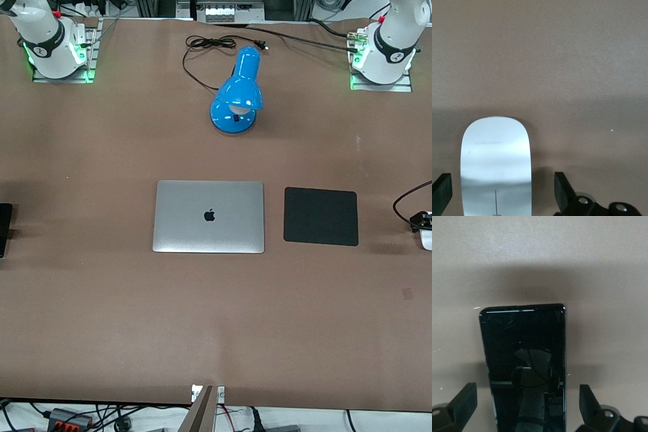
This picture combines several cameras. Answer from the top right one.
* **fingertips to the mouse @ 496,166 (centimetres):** 3.2
